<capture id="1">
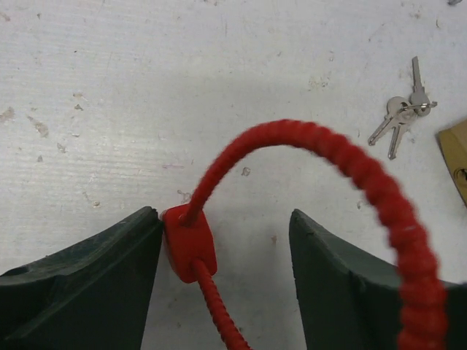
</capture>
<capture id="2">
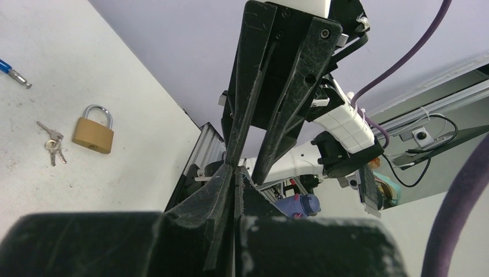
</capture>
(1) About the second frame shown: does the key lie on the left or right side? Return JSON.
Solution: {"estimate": "left"}
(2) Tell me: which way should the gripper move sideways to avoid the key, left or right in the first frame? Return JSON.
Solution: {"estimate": "left"}
